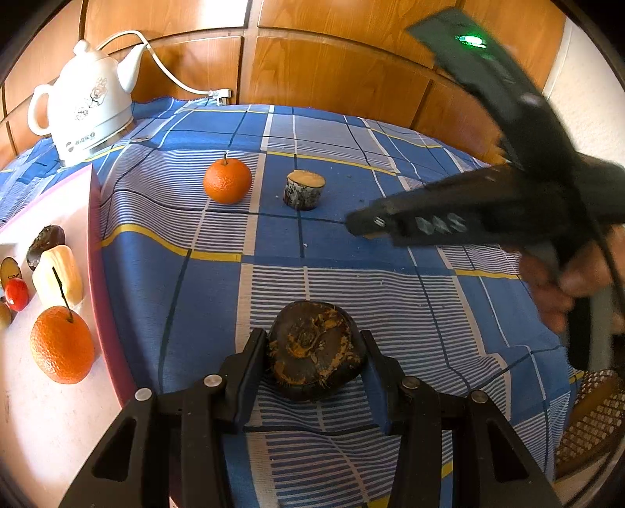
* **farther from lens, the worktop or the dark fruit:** The worktop.
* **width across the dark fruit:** 0.042 metres.
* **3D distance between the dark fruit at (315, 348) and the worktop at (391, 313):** 0.079 metres.
